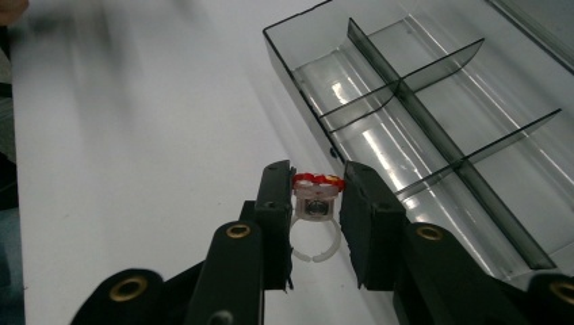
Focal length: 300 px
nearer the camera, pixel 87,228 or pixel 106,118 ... pixel 87,228
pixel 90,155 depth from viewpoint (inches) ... 8.5
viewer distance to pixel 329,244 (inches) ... 6.7
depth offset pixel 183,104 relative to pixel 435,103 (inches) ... 1.2
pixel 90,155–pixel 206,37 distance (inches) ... 5.1
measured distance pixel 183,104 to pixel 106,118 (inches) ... 2.5
